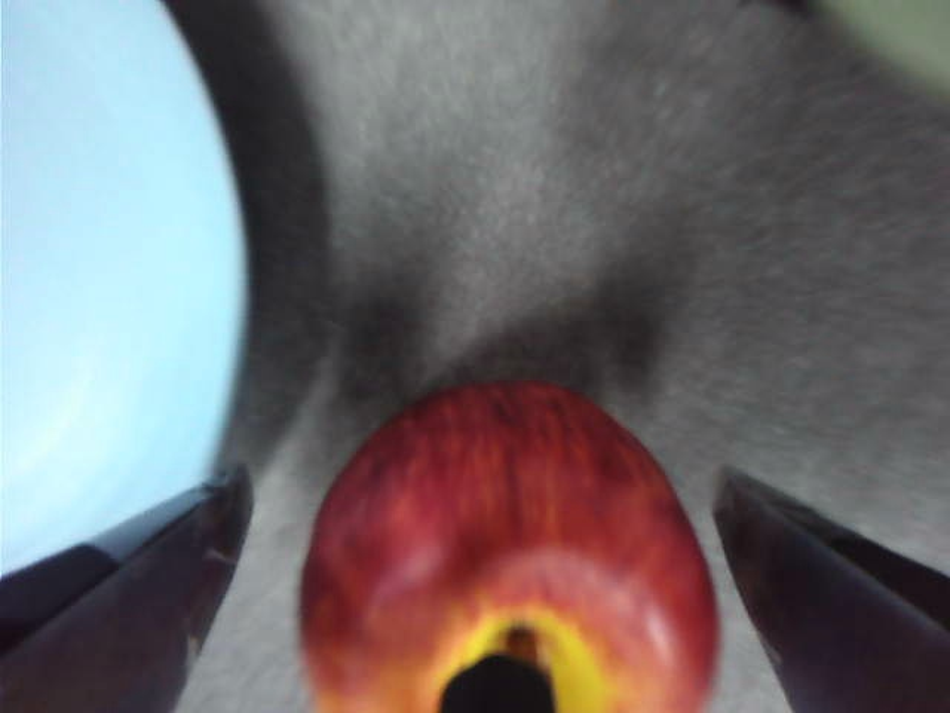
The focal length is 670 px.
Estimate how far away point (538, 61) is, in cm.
15.0
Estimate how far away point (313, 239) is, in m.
0.153
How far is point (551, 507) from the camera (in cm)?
9.3
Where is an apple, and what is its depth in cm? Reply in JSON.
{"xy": [512, 550], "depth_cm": 9.2}
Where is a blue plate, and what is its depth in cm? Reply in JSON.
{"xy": [106, 266], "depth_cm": 14.7}
